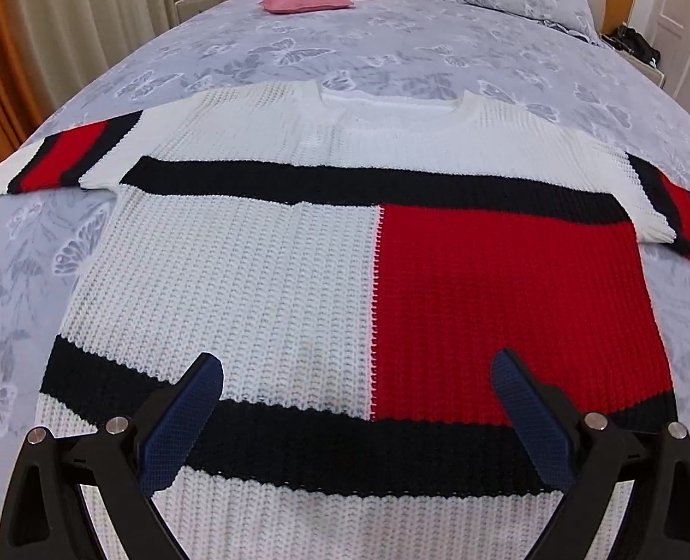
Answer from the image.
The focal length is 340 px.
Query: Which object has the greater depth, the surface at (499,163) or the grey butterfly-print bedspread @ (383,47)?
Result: The grey butterfly-print bedspread @ (383,47).
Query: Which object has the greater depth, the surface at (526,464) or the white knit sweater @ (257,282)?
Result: The white knit sweater @ (257,282).
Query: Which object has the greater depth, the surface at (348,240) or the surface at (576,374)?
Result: The surface at (348,240).
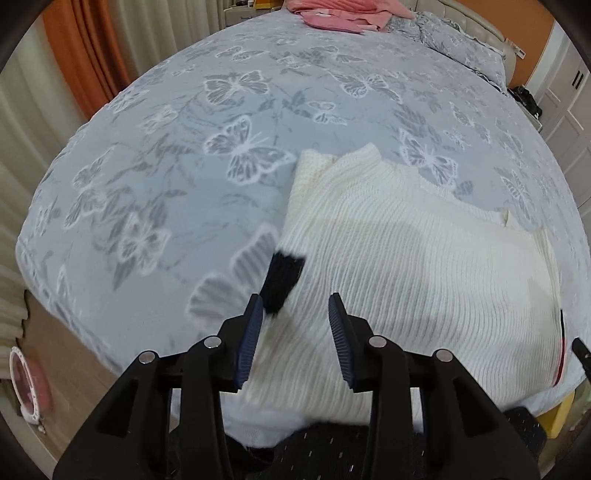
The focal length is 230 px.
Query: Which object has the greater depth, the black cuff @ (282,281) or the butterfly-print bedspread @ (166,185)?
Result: The butterfly-print bedspread.
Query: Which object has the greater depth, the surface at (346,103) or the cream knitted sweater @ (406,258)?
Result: The surface at (346,103).
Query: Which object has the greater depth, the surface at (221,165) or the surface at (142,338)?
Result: The surface at (221,165).
